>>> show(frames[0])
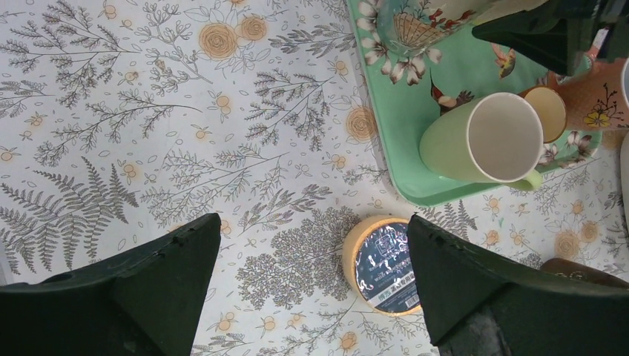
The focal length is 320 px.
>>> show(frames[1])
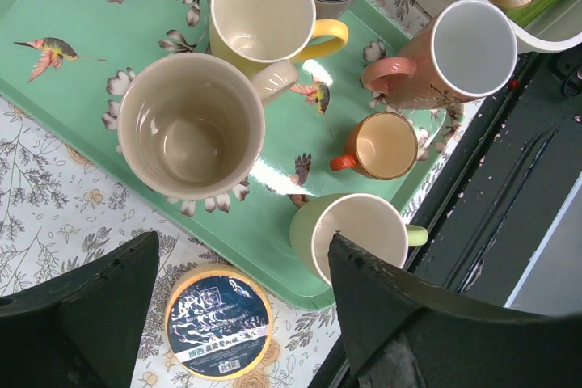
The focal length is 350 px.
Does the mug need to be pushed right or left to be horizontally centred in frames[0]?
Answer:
left
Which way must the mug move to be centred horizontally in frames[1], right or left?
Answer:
right
